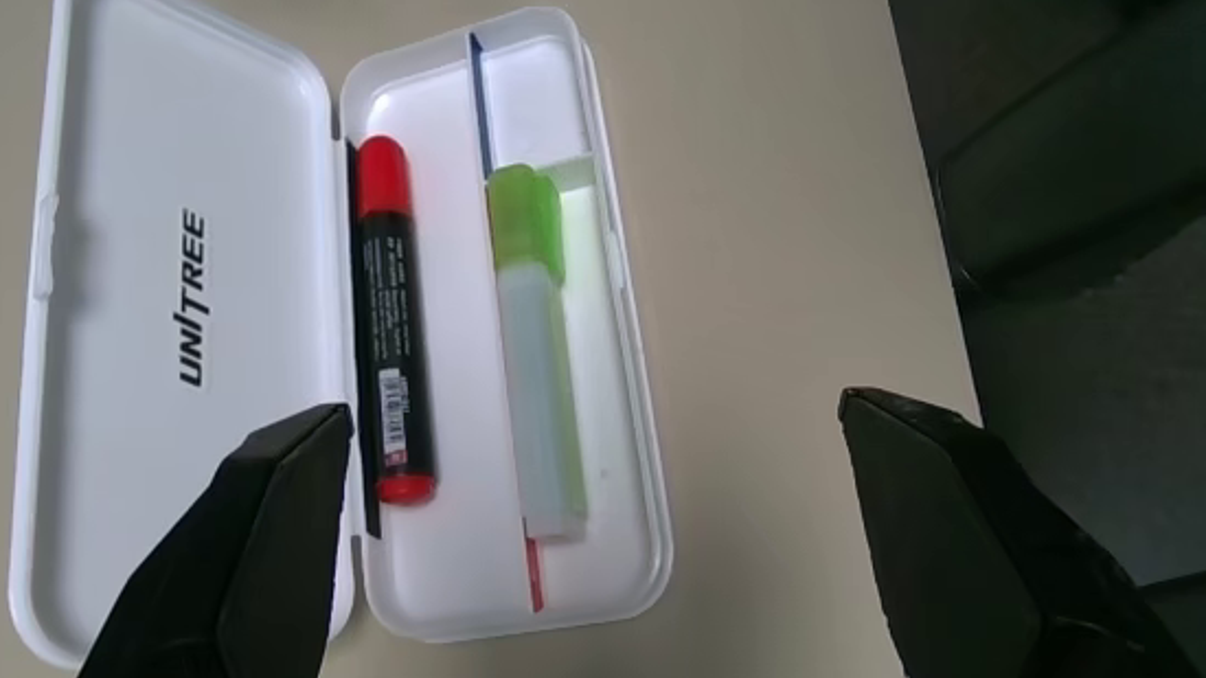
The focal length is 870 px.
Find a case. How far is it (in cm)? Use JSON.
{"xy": [191, 150], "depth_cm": 25.7}
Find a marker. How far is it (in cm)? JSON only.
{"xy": [395, 391], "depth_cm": 25.8}
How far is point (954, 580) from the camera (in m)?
0.091
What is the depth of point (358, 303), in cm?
27.3
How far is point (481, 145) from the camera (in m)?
0.284
